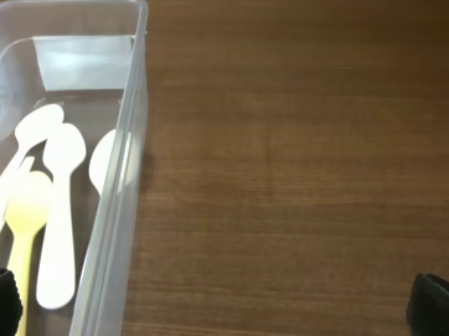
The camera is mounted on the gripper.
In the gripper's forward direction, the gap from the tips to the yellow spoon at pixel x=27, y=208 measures 6.6 in.
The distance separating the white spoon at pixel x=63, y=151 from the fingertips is 10.3 in.
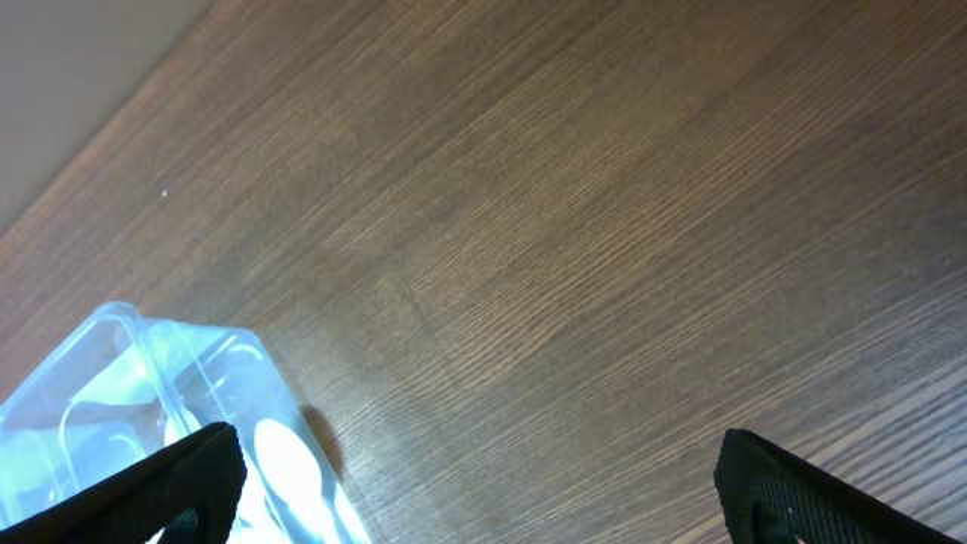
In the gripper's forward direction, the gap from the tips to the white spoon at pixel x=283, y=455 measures 6.3 in.
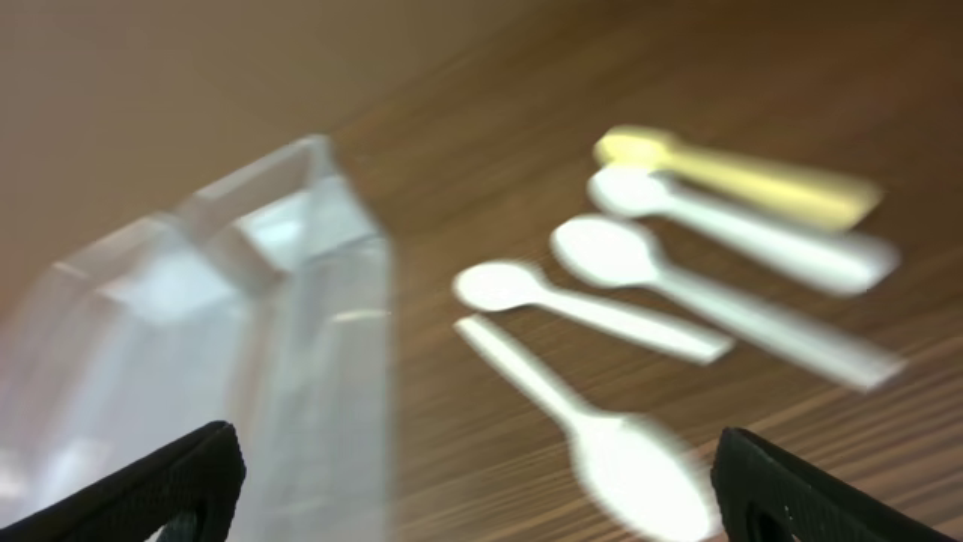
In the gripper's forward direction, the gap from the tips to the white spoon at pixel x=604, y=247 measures 7.9 in.
